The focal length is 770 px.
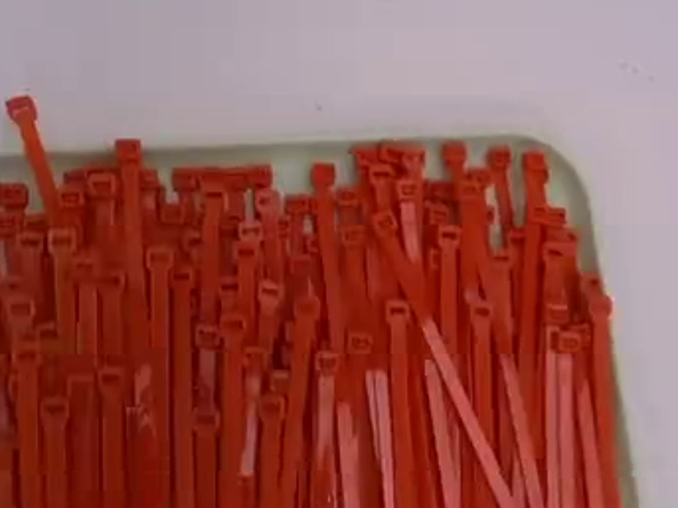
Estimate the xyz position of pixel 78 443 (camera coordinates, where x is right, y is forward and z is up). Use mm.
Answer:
(-88, 263, -65)

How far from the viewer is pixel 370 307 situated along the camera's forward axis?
290 mm

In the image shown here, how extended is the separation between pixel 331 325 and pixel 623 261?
0.439ft

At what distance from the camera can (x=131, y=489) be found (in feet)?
0.865

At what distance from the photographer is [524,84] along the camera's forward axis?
0.340m

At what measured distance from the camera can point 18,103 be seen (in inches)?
11.13

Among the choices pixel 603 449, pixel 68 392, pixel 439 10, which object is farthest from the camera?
pixel 439 10

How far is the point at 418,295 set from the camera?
291 mm

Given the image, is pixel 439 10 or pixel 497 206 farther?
pixel 439 10

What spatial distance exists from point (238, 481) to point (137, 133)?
13.8cm

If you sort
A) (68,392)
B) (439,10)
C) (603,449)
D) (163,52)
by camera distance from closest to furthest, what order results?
1. (68,392)
2. (603,449)
3. (163,52)
4. (439,10)

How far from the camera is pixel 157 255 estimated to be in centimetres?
28.1

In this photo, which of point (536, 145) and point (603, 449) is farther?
point (536, 145)

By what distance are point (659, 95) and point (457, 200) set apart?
0.393 ft

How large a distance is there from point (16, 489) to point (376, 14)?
23.3 centimetres

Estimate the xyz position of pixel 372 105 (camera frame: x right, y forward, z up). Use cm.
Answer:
(1.4, 32.6, 6.2)

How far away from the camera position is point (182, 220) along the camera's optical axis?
0.293 metres

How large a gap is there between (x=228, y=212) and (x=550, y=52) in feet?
0.536

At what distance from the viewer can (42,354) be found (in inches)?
10.44

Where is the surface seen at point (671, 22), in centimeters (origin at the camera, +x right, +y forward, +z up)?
(15.7, 36.0, 10.9)

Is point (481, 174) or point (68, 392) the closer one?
point (68, 392)

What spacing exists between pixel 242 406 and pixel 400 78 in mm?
153

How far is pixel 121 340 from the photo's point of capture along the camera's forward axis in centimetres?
27.2
